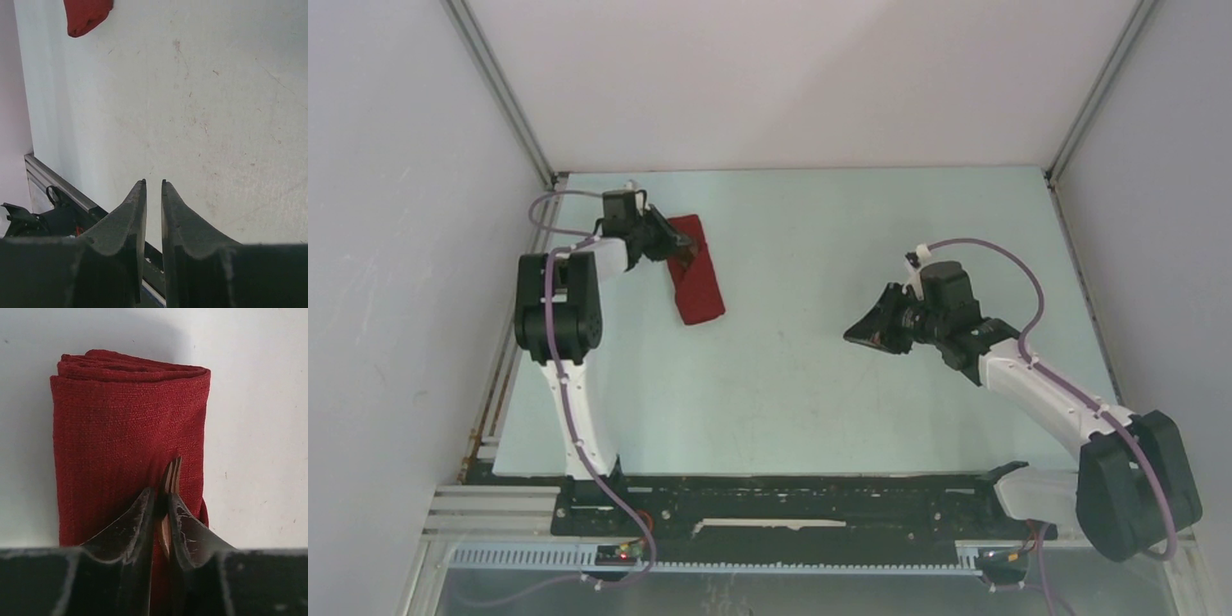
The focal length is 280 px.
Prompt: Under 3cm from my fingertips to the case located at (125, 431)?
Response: no

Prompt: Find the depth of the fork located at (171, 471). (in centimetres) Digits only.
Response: 14.6

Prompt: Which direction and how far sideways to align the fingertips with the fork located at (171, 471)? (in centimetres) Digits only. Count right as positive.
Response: +0.7

